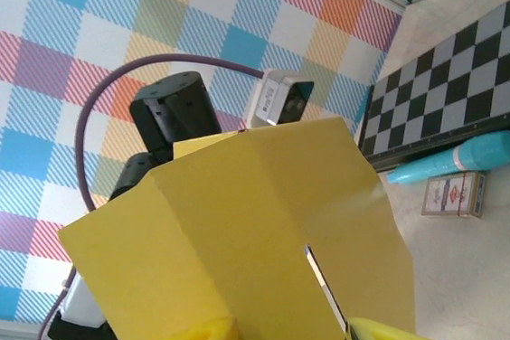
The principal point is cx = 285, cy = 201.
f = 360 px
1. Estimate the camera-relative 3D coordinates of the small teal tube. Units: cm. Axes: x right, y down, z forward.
(24.2, -6.0, 41.8)
